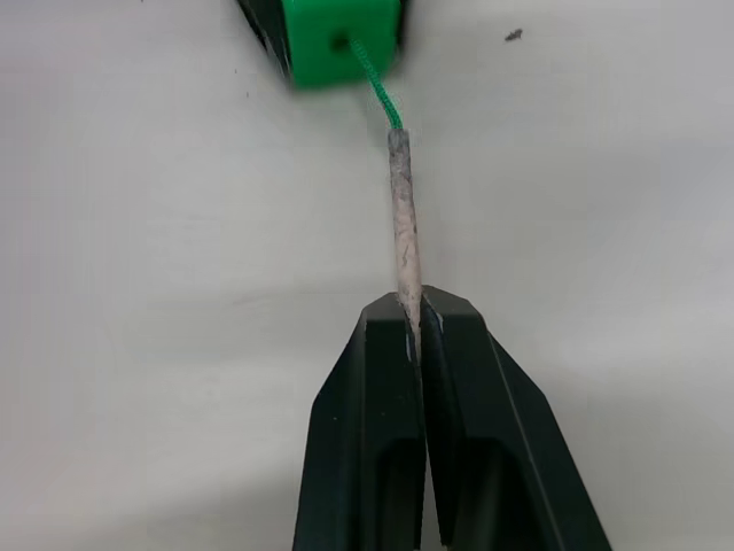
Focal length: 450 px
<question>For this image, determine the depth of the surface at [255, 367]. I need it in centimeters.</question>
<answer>approximately 9.9 cm</answer>
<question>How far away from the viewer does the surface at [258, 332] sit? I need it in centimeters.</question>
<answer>approximately 10.1 cm</answer>
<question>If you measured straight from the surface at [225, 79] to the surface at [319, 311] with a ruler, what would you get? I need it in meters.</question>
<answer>approximately 0.074 m</answer>
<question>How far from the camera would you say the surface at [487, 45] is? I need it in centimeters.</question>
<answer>approximately 13.0 cm</answer>
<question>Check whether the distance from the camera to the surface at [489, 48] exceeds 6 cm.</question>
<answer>yes</answer>
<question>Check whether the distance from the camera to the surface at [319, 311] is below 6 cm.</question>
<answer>no</answer>
